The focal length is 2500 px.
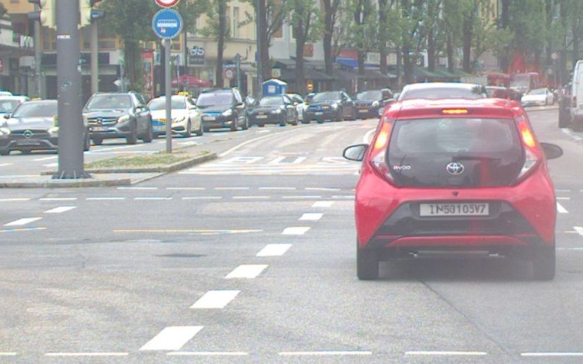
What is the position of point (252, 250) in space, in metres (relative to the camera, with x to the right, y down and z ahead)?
(-0.38, 0.66, 24.34)

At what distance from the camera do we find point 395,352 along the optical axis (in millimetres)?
14789

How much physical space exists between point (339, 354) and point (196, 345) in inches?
44.1

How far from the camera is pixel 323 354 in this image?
14.6 metres

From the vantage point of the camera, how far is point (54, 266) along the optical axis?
2250cm

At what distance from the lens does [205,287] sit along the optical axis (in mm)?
19572

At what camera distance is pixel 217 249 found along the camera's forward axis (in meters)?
24.6

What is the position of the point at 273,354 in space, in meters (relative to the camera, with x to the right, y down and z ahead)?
(-0.10, 1.01, 14.83)

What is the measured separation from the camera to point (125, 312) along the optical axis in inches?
691

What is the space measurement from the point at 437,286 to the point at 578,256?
3.99 meters

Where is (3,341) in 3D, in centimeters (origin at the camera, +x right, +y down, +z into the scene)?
(-179, 98, 1569)

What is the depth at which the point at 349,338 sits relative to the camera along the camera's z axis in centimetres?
1566

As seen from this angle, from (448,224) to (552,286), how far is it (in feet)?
3.22

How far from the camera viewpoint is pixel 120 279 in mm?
20405

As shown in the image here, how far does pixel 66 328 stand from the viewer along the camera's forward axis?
16.4 meters
